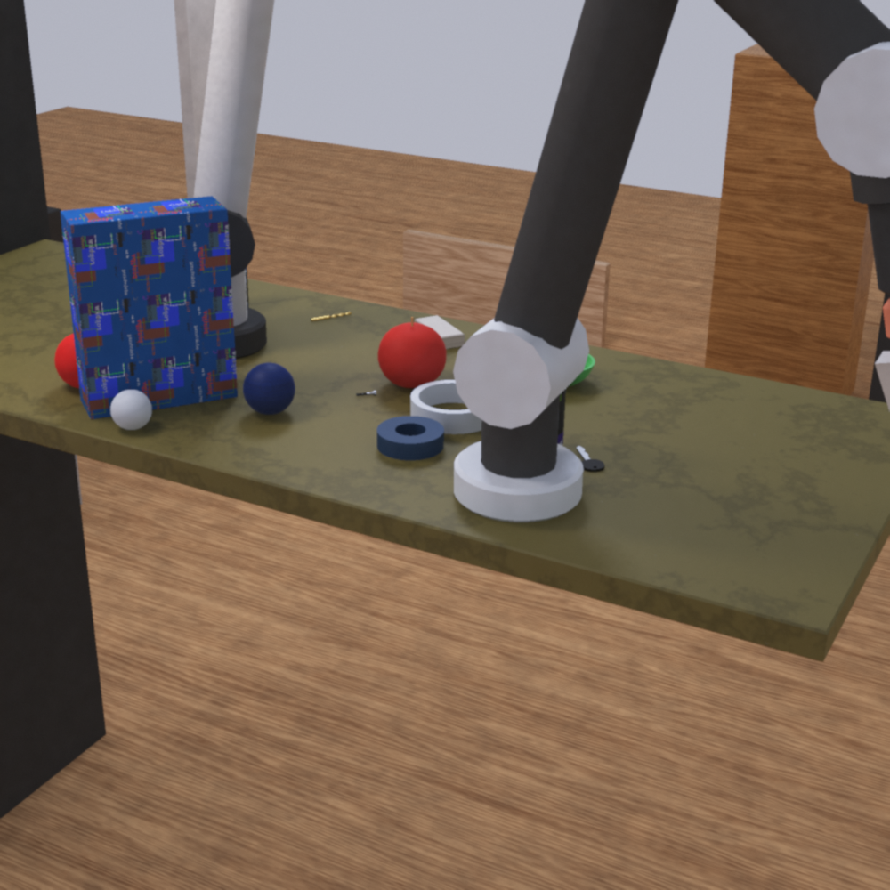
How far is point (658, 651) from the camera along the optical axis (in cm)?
277.1

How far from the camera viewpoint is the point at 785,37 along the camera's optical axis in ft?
3.463

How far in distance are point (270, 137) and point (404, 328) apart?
216.10 inches

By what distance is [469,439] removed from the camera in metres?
1.473

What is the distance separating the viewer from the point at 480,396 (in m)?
1.274

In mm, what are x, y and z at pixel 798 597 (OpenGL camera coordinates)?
(302, -130, -1189)

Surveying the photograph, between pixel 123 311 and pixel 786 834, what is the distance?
1441 millimetres

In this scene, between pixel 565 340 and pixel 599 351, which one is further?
pixel 599 351

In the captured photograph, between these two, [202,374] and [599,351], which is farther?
[599,351]

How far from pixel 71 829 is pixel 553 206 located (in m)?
1.540

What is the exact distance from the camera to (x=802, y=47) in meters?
1.052

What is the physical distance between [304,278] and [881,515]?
3.707 meters

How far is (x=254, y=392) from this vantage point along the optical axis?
1.493m

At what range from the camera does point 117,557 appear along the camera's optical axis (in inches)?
121.38

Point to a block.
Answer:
(444, 330)

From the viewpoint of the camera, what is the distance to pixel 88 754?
2.455m

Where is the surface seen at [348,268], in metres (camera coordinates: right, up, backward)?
(-0.344, 0.629, -4.968)

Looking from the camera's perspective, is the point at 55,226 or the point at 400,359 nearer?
the point at 400,359

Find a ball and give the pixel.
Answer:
[269, 388]
